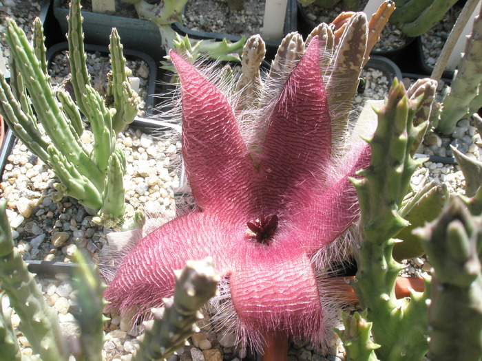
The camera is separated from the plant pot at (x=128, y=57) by 62.3 centimeters.
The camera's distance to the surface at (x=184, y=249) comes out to 36.1 centimeters.
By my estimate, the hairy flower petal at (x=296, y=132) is 39.2 centimeters from the camera.
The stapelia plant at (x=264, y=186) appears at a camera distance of 41.8 centimeters.
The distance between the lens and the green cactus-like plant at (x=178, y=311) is 27.7 centimeters.
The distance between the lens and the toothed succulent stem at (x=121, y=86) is 48.3 centimeters.
